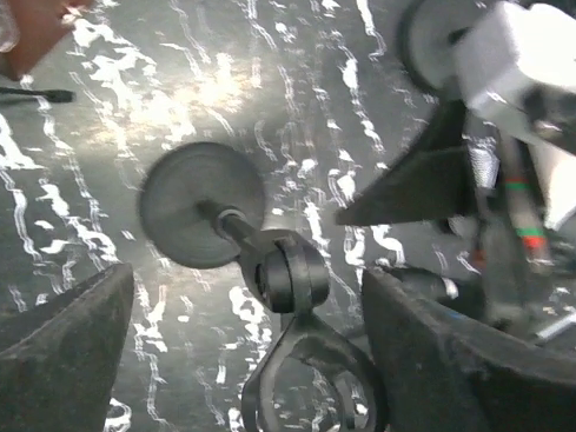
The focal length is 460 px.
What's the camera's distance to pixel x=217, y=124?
42.1 centimetres
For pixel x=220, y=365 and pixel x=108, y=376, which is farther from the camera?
pixel x=220, y=365
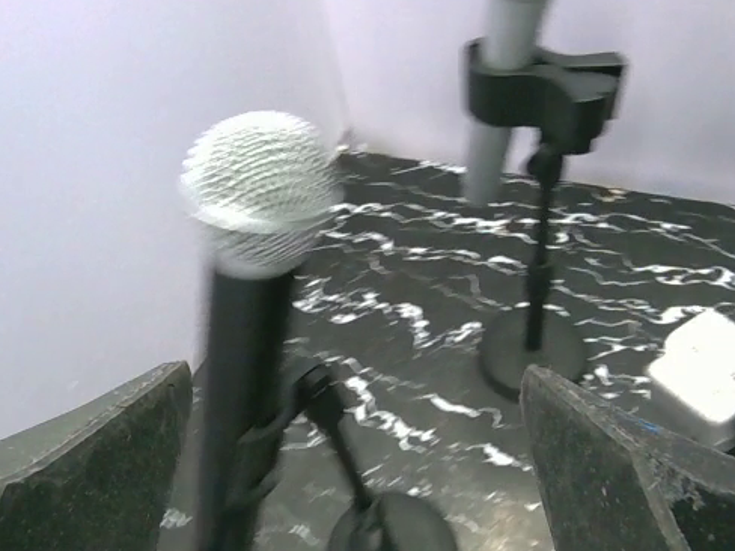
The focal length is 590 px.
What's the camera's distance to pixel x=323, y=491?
54.7 centimetres
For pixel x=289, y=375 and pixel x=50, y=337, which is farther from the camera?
pixel x=50, y=337
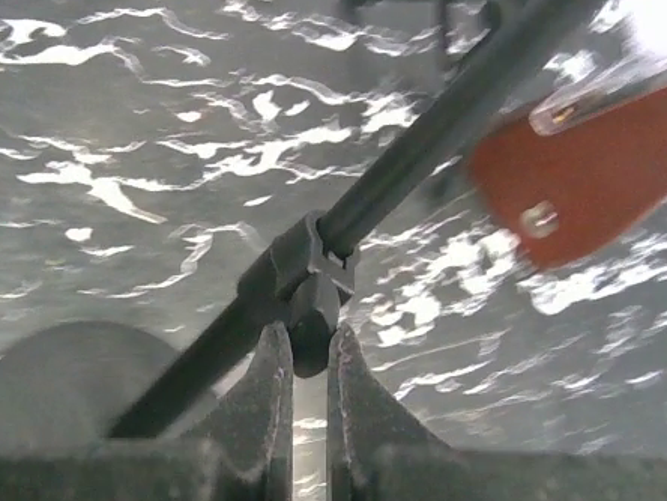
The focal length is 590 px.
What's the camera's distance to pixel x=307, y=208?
34.3 centimetres
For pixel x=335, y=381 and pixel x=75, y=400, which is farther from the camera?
pixel x=75, y=400
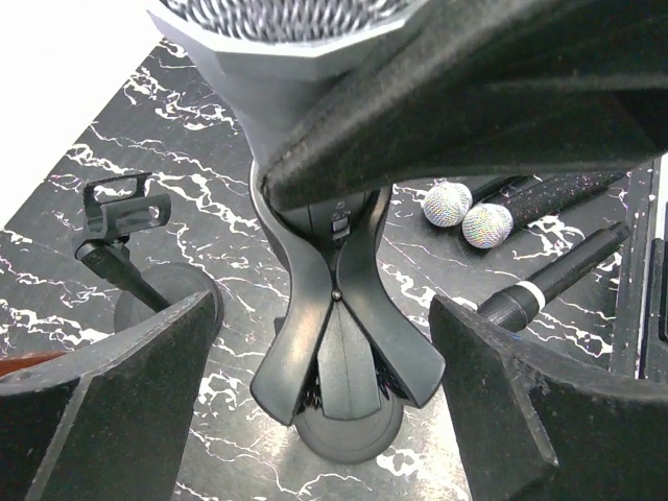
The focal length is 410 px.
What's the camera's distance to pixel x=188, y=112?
56.8 centimetres
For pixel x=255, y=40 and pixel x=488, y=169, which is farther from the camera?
pixel x=488, y=169
